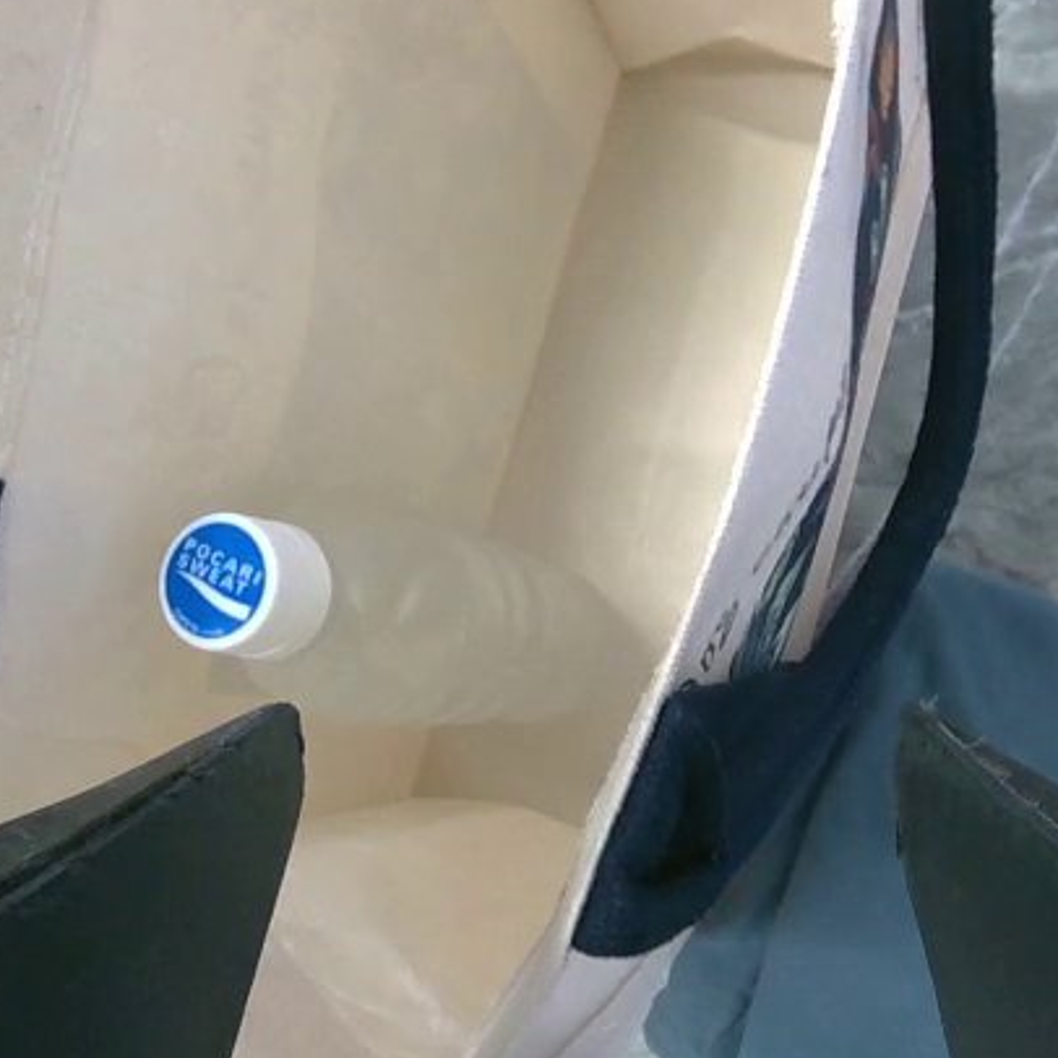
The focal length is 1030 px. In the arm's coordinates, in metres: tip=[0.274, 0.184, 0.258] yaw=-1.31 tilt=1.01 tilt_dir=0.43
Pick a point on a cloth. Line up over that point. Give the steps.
Cloth: pixel (796, 1012)
Going straight down, the gripper lands at: (790, 725)
Offset right in the picture ≈ 0.006 m
Offset up in the picture ≈ -0.093 m
Picture right, in the arm's axes = (cos(yaw), sin(yaw)) = (cos(-1.31), sin(-1.31)) = (0.258, -0.966)
Picture up, in the arm's axes = (-sin(yaw), cos(yaw)) = (0.966, 0.258)
Move = offset right × picture right + offset up × picture up = 0.006 × (0.258, -0.966) + (-0.093) × (0.966, 0.258) = (-0.088, -0.030) m
New position = tip + move = (0.274, 0.184) + (-0.088, -0.030) = (0.186, 0.154) m
Length of the move = √((-0.088)² + (-0.030)²) = 0.093 m
Lined up already (within 0.02 m)? 0.093 ≥ 0.02, so no
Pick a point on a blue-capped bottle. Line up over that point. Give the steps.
Blue-capped bottle: pixel (366, 621)
Going straight down, the gripper lands at: (790, 725)
Offset right in the picture ≈ -0.078 m
Offset up in the picture ≈ 0.024 m
Picture right, in the arm's axes = (cos(yaw), sin(yaw)) = (cos(-1.31), sin(-1.31)) = (0.258, -0.966)
Picture up, in the arm's axes = (-sin(yaw), cos(yaw)) = (0.966, 0.258)
Move = offset right × picture right + offset up × picture up = -0.078 × (0.258, -0.966) + 0.024 × (0.966, 0.258) = (0.003, 0.082) m
New position = tip + move = (0.274, 0.184) + (0.003, 0.082) = (0.277, 0.266) m
Length of the move = √(0.003² + 0.082²) = 0.082 m
Lined up already (within 0.02 m)? 0.082 ≥ 0.02, so no
